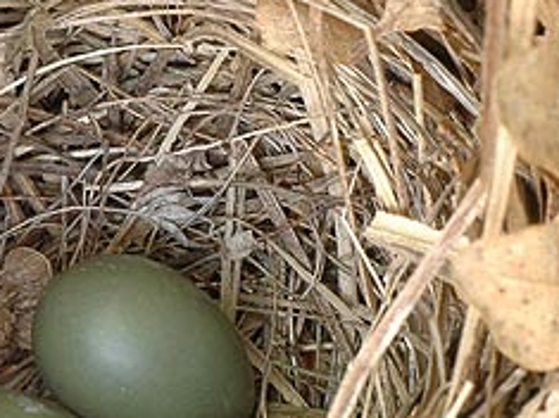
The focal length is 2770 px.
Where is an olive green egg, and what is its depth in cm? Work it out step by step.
Pixel: (141, 352)
Endpoints: (44, 293), (248, 416)
Apparent size = sqrt((248 - 44)^2 + (416 - 293)^2) = 238 px
Real size ≈ 2.4 cm
Depth = focal length * real size / apparent size = 2770 * 2.4 / 238 = 27.9 cm
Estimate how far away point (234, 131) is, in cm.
27.4
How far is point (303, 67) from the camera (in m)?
0.253
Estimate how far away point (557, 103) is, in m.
0.199
